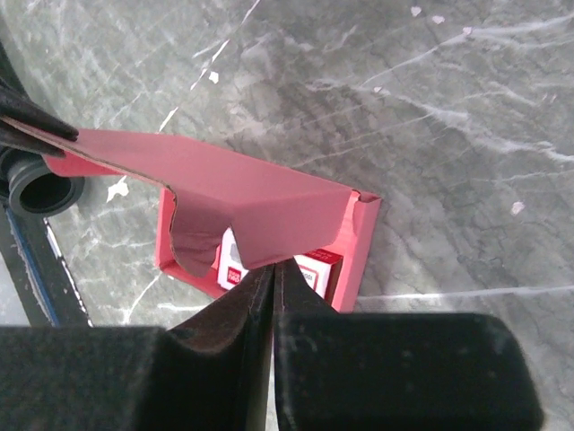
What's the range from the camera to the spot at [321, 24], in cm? Approximately 19 cm.
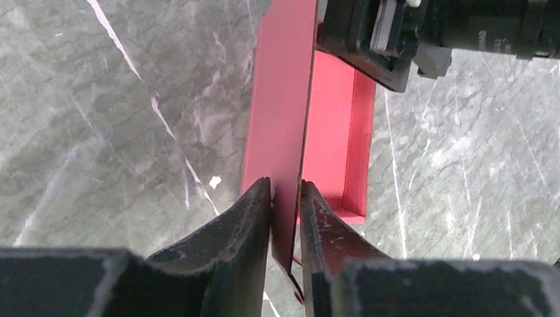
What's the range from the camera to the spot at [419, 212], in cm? Approximately 30 cm.
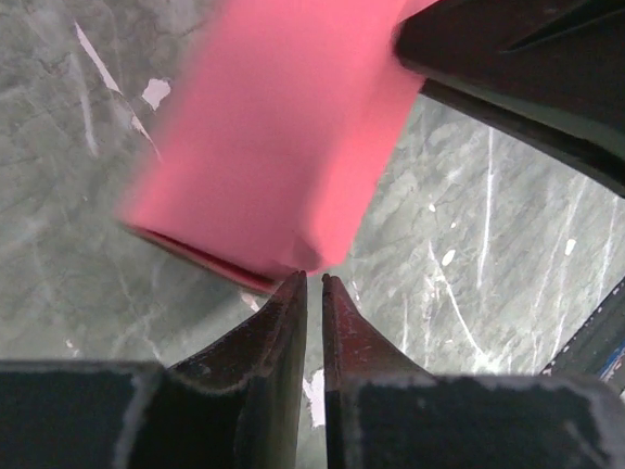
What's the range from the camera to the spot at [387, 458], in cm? Approximately 3 cm.
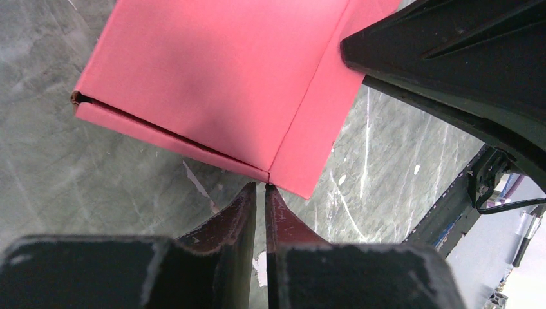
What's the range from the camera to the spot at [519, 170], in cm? Approximately 37 cm.
